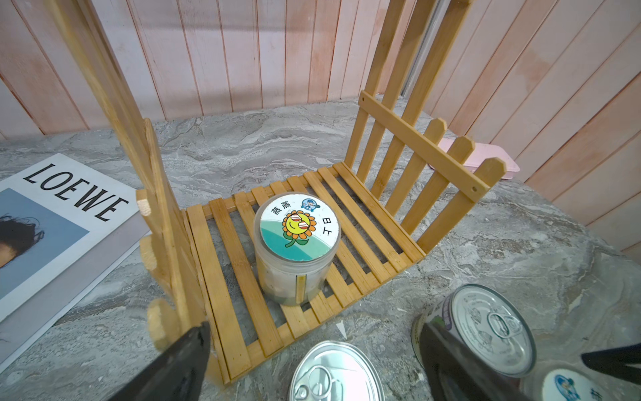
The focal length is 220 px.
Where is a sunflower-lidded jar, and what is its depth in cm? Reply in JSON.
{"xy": [297, 227], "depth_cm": 20.4}
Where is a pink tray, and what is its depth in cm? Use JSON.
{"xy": [486, 151], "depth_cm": 49.9}
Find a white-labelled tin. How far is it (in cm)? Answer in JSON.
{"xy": [475, 313], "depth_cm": 20.8}
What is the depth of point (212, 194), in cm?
35.6
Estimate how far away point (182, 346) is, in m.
0.08
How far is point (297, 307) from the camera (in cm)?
24.5
